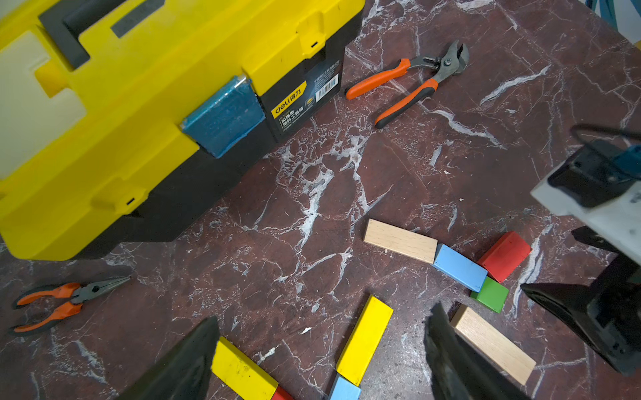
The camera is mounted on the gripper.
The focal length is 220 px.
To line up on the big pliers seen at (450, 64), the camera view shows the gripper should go up.
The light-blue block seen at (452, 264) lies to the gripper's right.
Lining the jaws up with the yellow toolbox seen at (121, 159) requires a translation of six inches to the left and one inch up.
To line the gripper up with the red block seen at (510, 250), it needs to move nine inches to the right.
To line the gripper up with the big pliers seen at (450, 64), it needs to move eight inches to the right.
